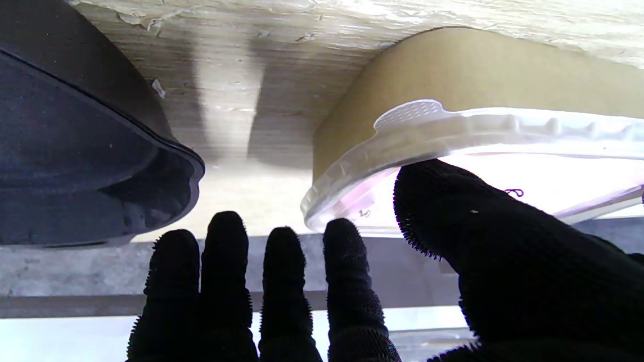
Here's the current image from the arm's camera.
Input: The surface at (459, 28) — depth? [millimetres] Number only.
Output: 104
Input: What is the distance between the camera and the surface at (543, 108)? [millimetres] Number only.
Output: 98
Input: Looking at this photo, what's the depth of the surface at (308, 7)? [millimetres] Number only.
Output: 89
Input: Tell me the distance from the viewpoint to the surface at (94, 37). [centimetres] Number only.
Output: 7.6
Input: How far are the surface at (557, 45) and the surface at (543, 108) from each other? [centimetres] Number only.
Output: 3.8
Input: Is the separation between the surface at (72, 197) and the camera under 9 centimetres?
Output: no
